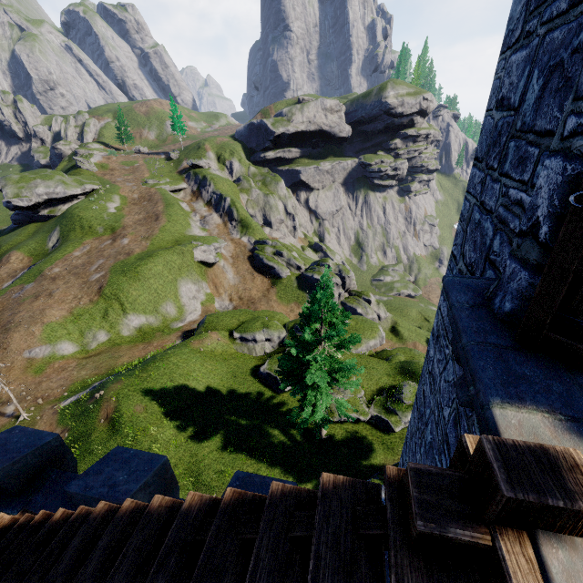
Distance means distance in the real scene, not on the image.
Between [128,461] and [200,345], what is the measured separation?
2129cm

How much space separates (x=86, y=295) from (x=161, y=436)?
2193cm

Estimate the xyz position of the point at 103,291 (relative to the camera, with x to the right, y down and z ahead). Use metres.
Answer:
(-21.07, 0.05, 32.66)

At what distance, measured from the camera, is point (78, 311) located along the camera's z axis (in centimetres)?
3109

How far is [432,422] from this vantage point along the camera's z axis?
4953 mm

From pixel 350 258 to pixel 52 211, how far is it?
60315 mm

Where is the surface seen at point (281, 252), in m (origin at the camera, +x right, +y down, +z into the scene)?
(-1.59, -5.87, 44.22)

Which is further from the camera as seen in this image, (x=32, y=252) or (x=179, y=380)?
(x=32, y=252)

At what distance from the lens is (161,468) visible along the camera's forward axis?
6.41m

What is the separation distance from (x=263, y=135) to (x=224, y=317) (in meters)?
52.5

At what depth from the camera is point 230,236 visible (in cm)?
4825

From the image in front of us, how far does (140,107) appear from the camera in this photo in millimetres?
79375

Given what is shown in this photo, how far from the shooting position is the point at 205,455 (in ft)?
60.3

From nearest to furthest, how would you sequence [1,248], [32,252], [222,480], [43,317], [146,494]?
1. [146,494]
2. [222,480]
3. [43,317]
4. [32,252]
5. [1,248]

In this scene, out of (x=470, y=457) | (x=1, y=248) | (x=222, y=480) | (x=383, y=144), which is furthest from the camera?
(x=383, y=144)

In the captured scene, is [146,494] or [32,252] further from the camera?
[32,252]

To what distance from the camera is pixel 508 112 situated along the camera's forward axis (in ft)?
10.5

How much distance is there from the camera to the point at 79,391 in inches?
945

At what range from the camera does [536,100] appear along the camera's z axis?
2615 mm

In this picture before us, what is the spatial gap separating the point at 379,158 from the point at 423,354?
57.4m

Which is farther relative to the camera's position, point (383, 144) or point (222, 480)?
point (383, 144)

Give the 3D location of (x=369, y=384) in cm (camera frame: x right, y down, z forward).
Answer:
(643, 770, 2405)

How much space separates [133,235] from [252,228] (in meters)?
17.8
